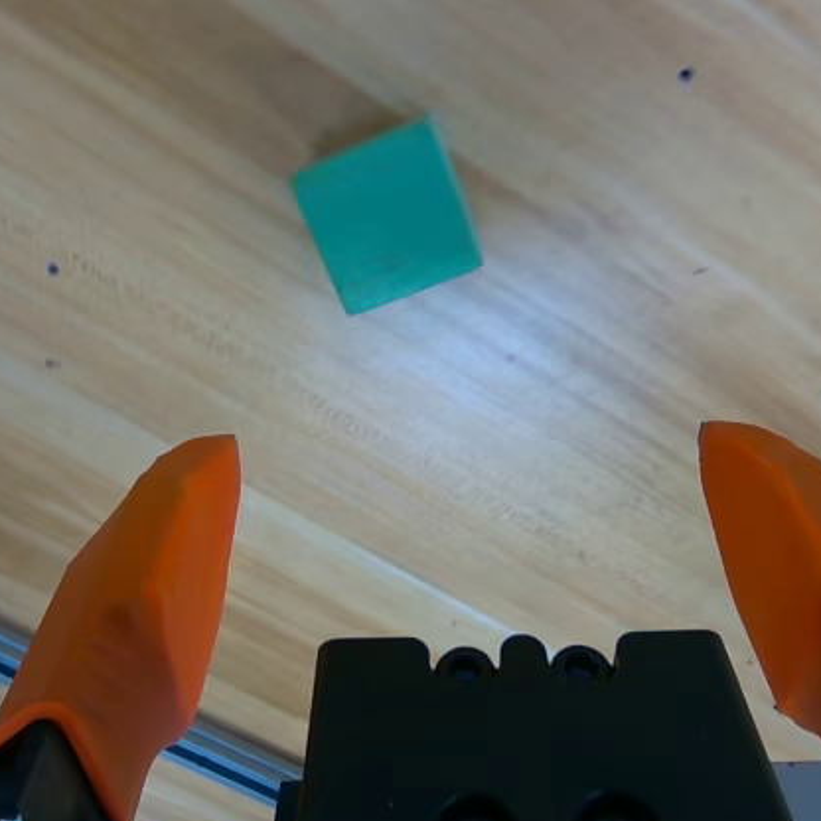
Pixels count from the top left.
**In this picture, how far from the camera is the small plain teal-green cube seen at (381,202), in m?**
approx. 0.204 metres

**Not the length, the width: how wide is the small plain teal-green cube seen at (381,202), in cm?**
approx. 4.1 centimetres

